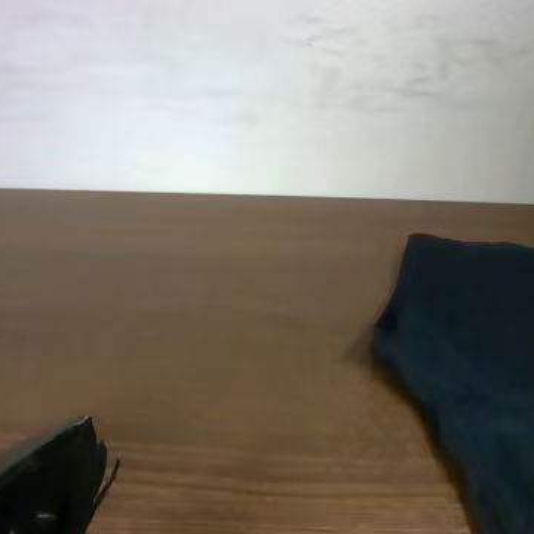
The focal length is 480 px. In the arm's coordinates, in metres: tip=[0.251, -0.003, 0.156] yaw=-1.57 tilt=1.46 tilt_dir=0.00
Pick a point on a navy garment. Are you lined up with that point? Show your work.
Navy garment: at (531, 335)
Going straight down, the gripper lands: below the picture
Error right in the picture ~ 0.174 m
Error up in the picture ~ 0.246 m
Picture right, in the arm's axes = (cos(yaw), sin(yaw)) = (cos(-1.57), sin(-1.57)) = (0.001, -1.000)
Picture up, in the arm's axes = (-sin(yaw), cos(yaw)) = (1.000, 0.001)
Move = error right * picture right + error up * picture up = 0.174 * (0.001, -1.000) + 0.246 * (1.000, 0.001) = (0.246, -0.174) m
New position = tip + move = (0.251, -0.003) + (0.246, -0.174) = (0.497, -0.177) m
Distance to move = sqrt(0.246**2 + (-0.174)**2) = 0.301 m
Lined up (within 0.02 m)? 0.301 >= 0.02, so no
